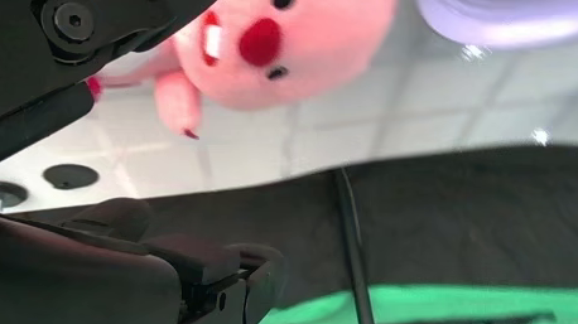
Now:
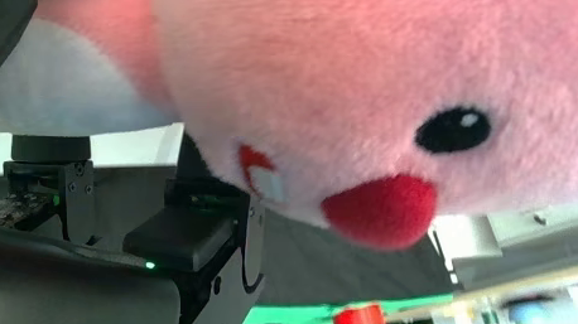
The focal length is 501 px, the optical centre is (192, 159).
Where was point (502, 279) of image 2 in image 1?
out of view
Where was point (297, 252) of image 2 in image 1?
[569, 234]
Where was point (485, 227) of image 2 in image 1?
out of view
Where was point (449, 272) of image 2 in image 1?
out of view
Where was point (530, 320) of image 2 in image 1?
out of view
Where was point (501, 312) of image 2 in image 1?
out of view
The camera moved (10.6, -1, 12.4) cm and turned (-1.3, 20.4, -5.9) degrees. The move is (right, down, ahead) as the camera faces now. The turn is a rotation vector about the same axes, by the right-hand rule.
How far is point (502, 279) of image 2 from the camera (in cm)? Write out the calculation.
Same point in image 1: out of view, so can't triangulate
Estimated depth ~ 178.2 cm
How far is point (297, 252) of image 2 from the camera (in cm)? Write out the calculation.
Same point in image 1: (569, 234)
Lens distortion: too large to triangulate
Estimated depth ~ 84.6 cm
